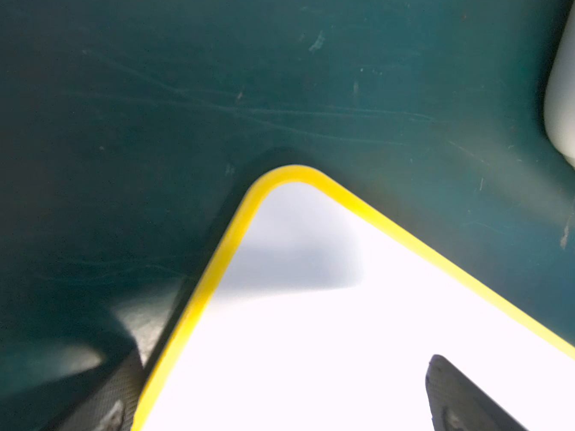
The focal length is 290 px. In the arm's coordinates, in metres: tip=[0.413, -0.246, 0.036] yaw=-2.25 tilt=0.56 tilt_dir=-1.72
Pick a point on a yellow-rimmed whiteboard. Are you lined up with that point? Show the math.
Yellow-rimmed whiteboard: pixel (326, 306)
Spot straight below the gripper: (262, 328)
Error right in the image: about 0.029 m
Error up in the image: about 0.001 m
Image right, in the arm's axes = (cos(yaw), sin(yaw)) = (cos(-2.25), sin(-2.25)) = (-0.628, -0.778)
Image up, in the arm's axes = (-sin(yaw), cos(yaw)) = (0.778, -0.628)
Move = error right * image right + error up * image up = 0.029 * (-0.628, -0.778) + 0.001 * (0.778, -0.628) = (-0.017, -0.023) m
New position = tip + move = (0.413, -0.246) + (-0.017, -0.023) = (0.396, -0.269) m
Distance to move = sqrt((-0.017)^2 + (-0.023)^2) = 0.029 m
Lined up (within 0.02 m)? 0.029 >= 0.02, so no
